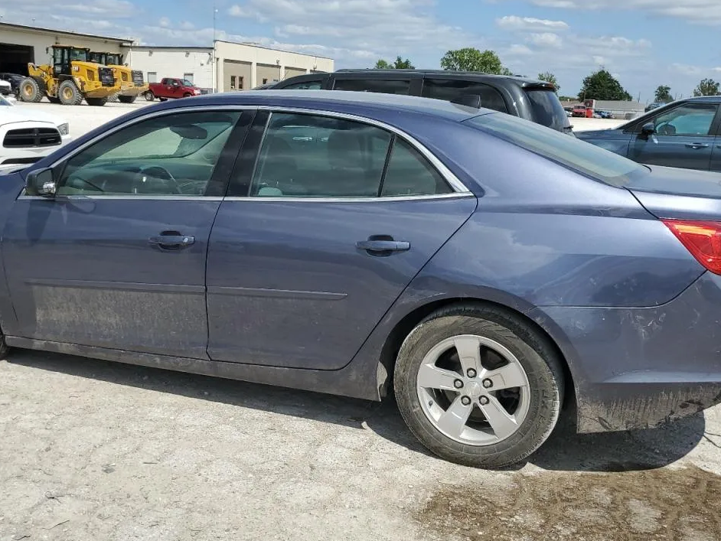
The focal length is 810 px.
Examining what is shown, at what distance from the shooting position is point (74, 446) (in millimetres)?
3738

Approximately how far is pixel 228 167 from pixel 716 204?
222cm

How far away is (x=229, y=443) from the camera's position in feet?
12.6

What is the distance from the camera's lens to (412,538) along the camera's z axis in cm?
304

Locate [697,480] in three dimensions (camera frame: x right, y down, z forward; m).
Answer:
(1.52, 0.94, 3.61)

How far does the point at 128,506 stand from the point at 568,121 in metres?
7.29

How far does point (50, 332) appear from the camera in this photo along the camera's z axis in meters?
4.43

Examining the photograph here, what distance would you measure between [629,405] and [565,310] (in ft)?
1.63

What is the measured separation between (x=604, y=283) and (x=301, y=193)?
1.44 meters

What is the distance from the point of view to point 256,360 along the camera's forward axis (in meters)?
3.94

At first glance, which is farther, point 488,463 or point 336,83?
point 336,83

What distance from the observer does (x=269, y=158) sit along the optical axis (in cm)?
394

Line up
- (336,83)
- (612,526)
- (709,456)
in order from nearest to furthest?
(612,526)
(709,456)
(336,83)

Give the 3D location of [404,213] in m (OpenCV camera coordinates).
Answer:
(0.19, -0.25, 3.58)

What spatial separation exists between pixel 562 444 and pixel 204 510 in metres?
1.79

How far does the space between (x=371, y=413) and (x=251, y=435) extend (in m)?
0.69

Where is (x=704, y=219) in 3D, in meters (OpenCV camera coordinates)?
(1.38, -0.20, 3.25)

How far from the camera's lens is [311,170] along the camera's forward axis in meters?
3.86

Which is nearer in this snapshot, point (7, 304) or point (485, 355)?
point (485, 355)

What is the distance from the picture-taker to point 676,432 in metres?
4.13

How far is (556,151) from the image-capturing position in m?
3.73

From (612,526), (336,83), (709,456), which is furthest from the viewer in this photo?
(336,83)

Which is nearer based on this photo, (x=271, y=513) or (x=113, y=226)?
(x=271, y=513)
